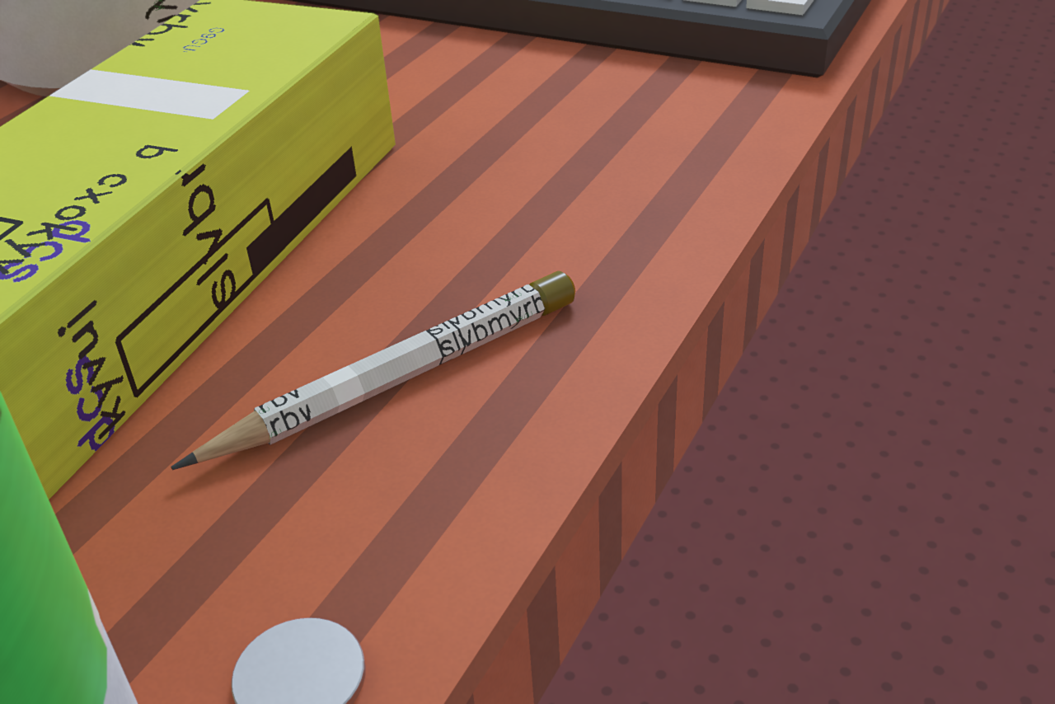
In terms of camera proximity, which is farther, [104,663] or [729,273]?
[729,273]

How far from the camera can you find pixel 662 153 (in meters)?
0.28

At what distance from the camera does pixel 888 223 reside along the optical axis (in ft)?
6.19

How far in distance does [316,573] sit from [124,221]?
7.1 cm

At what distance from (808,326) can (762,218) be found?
1.47 metres

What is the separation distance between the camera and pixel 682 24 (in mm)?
314

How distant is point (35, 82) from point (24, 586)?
25.6cm

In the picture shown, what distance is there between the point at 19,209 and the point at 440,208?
0.311ft

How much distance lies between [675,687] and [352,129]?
103.1 centimetres

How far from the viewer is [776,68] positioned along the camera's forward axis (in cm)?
31.0

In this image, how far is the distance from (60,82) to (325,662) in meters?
0.22

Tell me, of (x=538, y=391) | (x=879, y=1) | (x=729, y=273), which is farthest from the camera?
(x=879, y=1)

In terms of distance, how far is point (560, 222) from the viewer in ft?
0.84

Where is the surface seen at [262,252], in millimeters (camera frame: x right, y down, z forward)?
(-56, -21, 239)

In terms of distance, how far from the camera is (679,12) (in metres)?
0.31

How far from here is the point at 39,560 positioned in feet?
0.33

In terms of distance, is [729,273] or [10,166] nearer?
[10,166]

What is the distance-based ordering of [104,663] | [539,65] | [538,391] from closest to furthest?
[104,663] → [538,391] → [539,65]

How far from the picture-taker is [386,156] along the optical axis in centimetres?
28.4

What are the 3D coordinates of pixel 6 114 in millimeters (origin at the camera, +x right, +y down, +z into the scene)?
(-147, -67, 315)

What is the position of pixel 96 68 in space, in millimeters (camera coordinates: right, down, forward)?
(-95, -63, 248)

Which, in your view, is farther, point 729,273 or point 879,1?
point 879,1

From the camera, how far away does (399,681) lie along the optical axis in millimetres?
160
